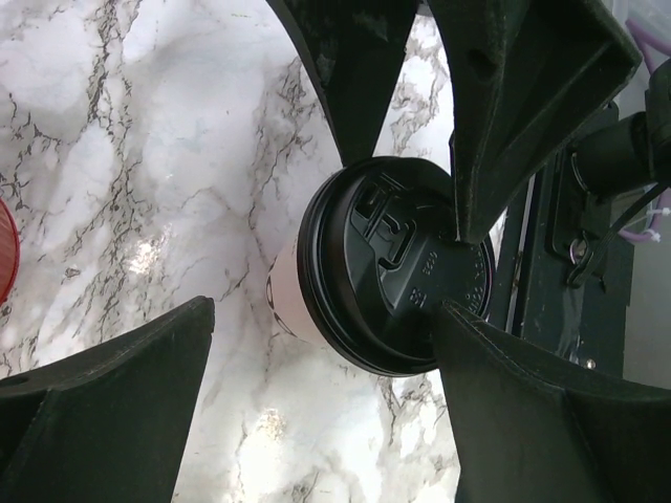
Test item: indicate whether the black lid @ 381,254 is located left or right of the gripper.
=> Right
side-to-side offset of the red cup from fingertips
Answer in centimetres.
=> Left by 15.4 cm
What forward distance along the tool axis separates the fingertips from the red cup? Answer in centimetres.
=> Roughly 5.0 cm
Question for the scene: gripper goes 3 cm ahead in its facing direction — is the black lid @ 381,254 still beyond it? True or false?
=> False
